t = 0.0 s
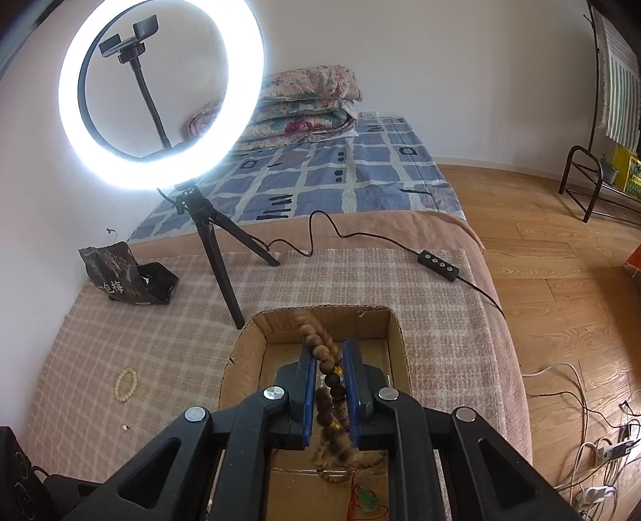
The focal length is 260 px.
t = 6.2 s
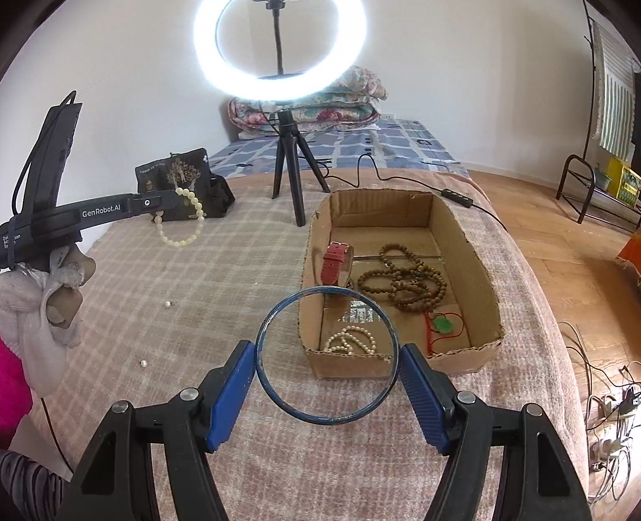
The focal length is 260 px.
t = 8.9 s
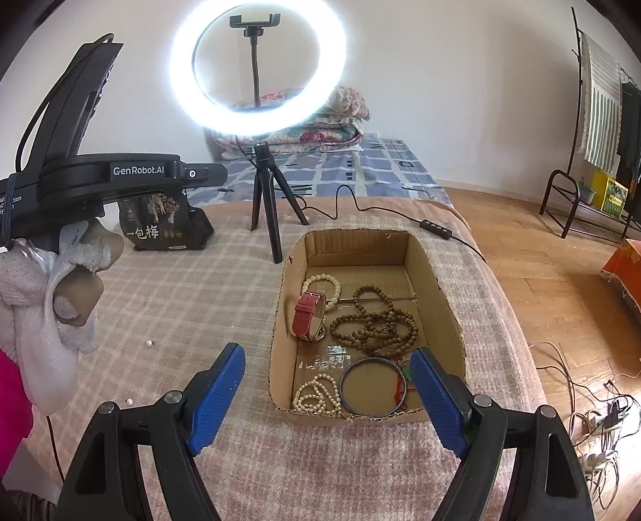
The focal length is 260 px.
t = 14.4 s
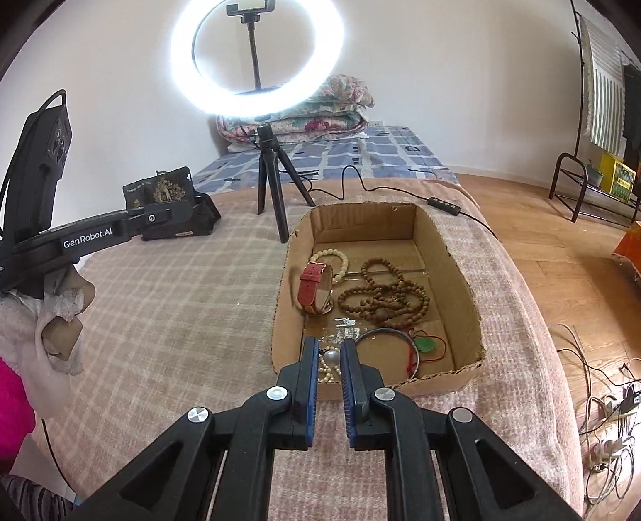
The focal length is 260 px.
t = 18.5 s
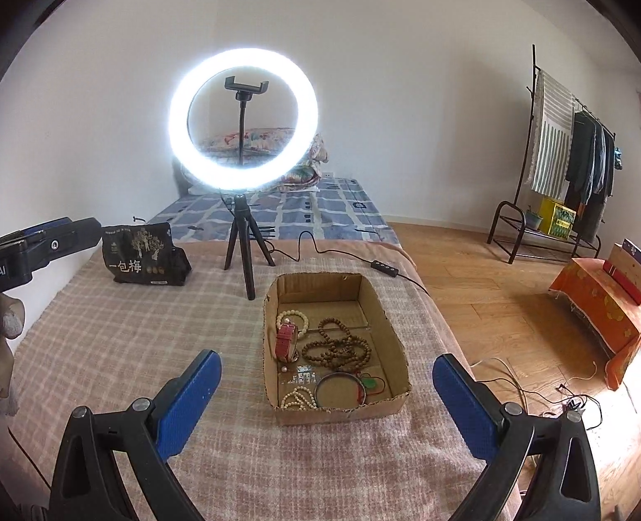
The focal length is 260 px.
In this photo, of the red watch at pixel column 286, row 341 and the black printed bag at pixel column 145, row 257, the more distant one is the black printed bag.
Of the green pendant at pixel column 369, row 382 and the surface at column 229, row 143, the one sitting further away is the surface at column 229, row 143.
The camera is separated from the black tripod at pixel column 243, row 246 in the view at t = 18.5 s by 49.2 centimeters.
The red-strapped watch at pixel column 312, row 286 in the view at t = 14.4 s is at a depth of 25.5 centimeters.
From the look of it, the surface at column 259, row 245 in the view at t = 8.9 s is 47.8 centimeters from the camera.
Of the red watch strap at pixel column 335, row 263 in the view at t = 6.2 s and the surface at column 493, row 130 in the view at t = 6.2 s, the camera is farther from the surface at column 493, row 130 in the view at t = 6.2 s.
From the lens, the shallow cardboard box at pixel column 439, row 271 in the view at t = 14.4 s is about 27.9 centimeters away.
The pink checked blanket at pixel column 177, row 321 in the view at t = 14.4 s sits 30.3 centimeters from the camera.
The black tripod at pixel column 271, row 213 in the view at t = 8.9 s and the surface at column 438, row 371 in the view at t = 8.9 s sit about 38.6 centimeters from each other.
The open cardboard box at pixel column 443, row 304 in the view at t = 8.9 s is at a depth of 25.2 centimeters.
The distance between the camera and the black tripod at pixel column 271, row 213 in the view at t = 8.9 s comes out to 42.7 centimeters.
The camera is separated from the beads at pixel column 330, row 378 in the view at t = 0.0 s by 10.2 centimeters.
